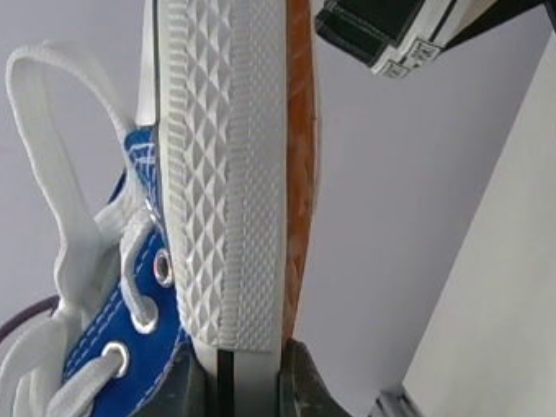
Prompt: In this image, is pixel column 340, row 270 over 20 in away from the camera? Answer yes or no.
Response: yes

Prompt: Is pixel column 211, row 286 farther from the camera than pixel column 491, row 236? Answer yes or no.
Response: no

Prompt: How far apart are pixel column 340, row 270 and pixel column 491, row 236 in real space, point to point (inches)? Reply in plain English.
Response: The vector from pixel column 340, row 270 to pixel column 491, row 236 has a length of 8.9 in.

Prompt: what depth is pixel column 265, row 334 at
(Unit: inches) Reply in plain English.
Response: Pixel column 265, row 334 appears at a camera distance of 4.5 in.

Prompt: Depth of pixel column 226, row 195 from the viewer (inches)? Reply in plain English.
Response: The distance from the camera to pixel column 226, row 195 is 4.4 in.

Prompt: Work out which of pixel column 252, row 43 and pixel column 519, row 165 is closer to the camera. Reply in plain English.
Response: In the comparison between pixel column 252, row 43 and pixel column 519, row 165, the closer to the camera is pixel column 252, row 43.

